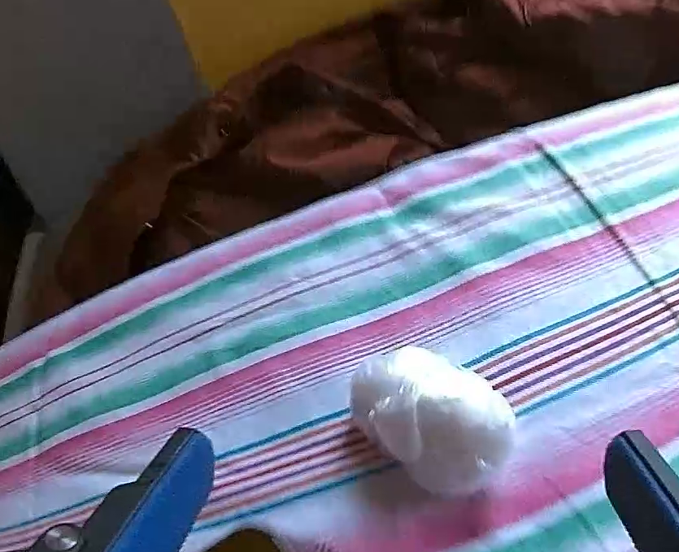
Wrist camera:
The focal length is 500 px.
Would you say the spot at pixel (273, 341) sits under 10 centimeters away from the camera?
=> No.
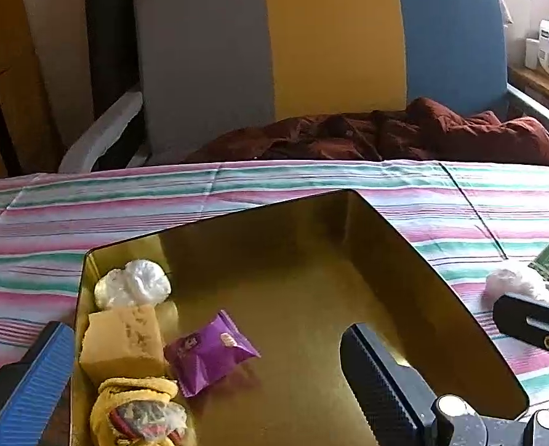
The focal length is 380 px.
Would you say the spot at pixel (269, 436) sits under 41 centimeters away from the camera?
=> Yes.
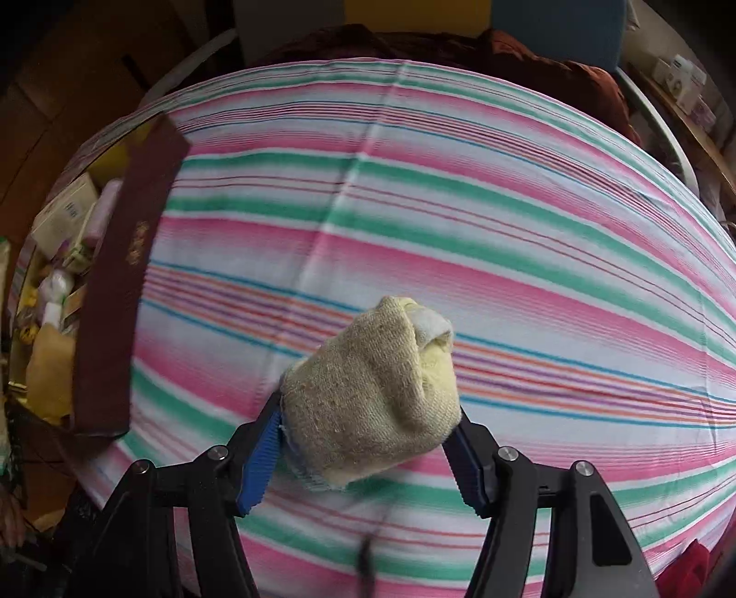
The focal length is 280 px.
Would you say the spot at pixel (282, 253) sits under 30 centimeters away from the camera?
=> Yes.
